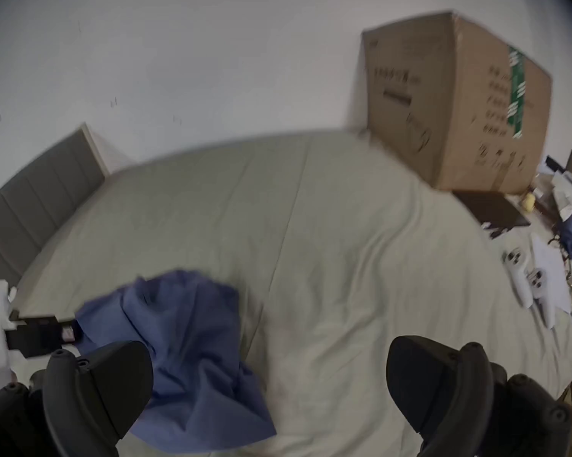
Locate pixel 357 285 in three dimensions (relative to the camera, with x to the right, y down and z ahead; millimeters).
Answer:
(113, 88, 324)

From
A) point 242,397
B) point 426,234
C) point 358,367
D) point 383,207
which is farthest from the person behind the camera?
point 383,207

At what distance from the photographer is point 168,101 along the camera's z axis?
32.71 inches

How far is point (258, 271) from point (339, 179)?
0.354 metres

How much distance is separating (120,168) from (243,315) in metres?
1.278

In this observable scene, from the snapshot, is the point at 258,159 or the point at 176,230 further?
the point at 258,159

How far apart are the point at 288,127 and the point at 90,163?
1.122 m

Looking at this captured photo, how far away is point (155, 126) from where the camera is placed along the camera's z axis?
0.903 meters

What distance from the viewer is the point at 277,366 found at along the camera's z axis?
242 mm

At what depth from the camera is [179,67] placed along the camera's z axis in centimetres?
73.3

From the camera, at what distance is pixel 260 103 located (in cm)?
89.3

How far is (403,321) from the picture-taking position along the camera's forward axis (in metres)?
0.268

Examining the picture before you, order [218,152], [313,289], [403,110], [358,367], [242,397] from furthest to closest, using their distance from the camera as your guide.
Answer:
[218,152]
[403,110]
[313,289]
[358,367]
[242,397]

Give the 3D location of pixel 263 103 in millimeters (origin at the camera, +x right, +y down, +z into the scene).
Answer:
(-93, -577, 894)

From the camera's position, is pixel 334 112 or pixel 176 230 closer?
pixel 176 230

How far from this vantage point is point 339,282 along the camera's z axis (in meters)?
0.331

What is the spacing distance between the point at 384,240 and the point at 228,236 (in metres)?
0.312

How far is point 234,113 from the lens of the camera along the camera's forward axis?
916mm

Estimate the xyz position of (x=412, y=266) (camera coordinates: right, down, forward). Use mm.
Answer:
(222, 63, 337)

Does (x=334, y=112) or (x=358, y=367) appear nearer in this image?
(x=358, y=367)

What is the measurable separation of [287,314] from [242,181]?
435mm

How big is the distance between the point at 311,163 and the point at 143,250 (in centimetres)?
53.5

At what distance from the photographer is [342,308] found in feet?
0.974
